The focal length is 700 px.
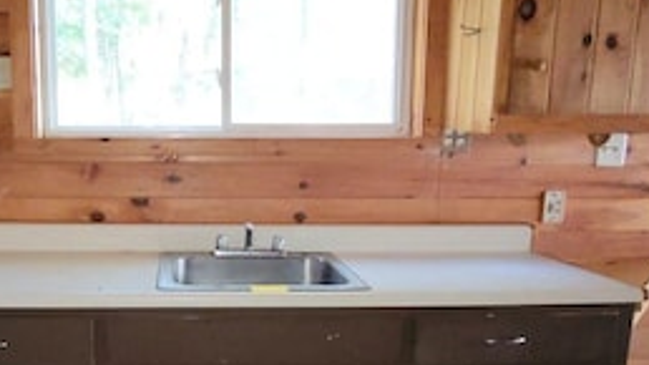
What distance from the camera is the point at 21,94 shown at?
7.52ft

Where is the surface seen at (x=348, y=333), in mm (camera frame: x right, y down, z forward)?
(57, 429, 1993)

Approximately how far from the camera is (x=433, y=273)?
2266 millimetres

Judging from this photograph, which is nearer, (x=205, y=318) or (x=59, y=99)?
(x=205, y=318)

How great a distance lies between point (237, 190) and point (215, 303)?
2.25 feet

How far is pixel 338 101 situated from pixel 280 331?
0.98m

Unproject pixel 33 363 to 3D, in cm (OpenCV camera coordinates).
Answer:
(-81, 50, 182)

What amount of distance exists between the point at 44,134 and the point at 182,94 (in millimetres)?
507

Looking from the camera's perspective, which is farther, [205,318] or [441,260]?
[441,260]

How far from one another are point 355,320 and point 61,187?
114cm

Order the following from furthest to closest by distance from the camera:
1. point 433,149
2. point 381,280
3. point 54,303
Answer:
point 433,149, point 381,280, point 54,303

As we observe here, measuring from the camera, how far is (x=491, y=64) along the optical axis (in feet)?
7.43

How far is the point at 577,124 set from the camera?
232 cm

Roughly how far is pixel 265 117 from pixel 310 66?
0.80ft

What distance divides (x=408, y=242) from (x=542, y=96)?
668 millimetres

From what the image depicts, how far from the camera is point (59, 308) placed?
1818 mm

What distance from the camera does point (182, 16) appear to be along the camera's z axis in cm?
248

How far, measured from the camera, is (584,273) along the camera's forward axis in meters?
2.40

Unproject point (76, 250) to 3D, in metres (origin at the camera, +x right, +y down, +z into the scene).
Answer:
(-0.88, 0.24, 2.36)

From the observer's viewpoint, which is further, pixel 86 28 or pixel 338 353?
pixel 86 28

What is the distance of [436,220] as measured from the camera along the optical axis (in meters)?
2.66

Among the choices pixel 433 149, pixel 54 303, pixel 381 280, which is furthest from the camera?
pixel 433 149

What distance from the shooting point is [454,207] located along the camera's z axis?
8.76 ft
